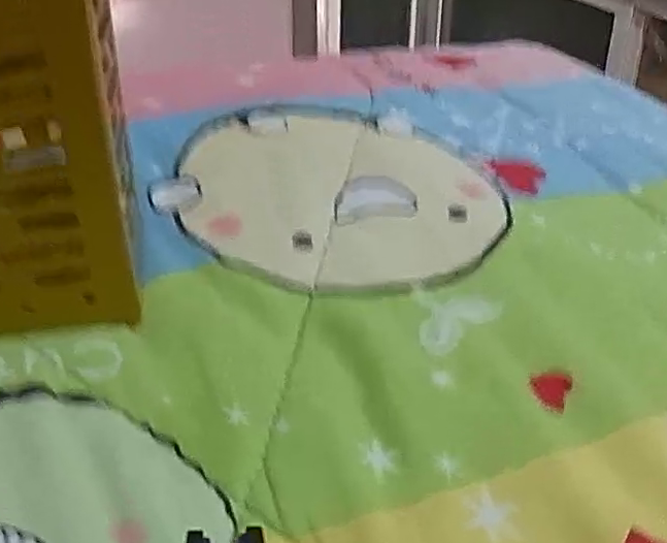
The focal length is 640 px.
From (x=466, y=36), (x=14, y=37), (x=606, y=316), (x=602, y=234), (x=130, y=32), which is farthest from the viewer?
(x=466, y=36)

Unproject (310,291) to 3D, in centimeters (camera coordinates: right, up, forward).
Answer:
(-0.8, -0.7, 21.9)

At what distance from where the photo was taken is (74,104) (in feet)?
0.54

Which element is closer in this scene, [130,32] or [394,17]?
[130,32]

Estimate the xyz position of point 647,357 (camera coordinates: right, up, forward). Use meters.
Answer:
(0.108, -0.024, 0.196)

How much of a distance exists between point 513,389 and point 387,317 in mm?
48

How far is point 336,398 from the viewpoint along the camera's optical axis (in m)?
0.18

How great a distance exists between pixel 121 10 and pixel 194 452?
1.08 metres

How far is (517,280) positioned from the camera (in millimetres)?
224

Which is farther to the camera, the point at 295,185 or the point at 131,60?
the point at 131,60

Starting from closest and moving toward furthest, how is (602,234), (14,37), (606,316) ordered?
(14,37) → (606,316) → (602,234)

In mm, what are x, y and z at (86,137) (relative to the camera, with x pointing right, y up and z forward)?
(-70, 41, 172)

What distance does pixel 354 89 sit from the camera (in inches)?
13.97

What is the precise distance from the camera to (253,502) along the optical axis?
0.15m

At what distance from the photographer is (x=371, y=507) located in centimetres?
15.3

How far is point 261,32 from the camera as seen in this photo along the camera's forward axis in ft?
4.29

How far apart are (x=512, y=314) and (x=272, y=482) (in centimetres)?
10.1

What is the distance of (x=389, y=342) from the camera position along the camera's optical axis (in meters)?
0.20

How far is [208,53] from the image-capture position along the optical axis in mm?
1239

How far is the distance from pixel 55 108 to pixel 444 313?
0.449ft

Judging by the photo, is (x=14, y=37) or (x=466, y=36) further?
(x=466, y=36)

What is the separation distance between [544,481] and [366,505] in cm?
5.0

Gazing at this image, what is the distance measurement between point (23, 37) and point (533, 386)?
176mm
